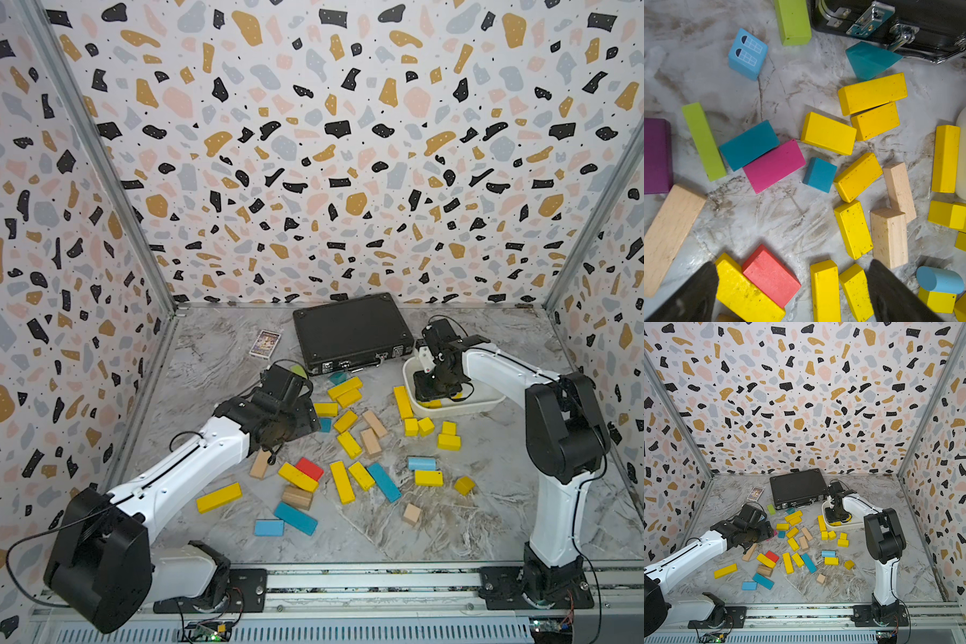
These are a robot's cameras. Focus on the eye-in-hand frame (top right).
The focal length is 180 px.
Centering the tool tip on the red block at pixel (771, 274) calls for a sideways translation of 22 mm to the left.
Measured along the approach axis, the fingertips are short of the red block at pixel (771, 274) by 56 mm.
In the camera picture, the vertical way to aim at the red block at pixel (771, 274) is down.
